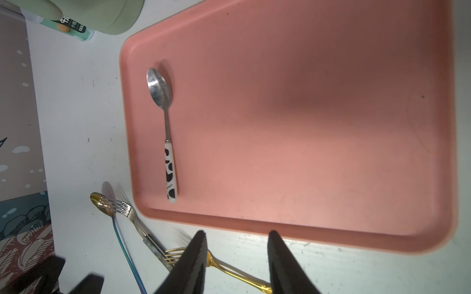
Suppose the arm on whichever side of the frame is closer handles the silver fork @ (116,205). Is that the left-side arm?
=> Yes
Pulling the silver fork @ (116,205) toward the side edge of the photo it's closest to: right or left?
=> Left
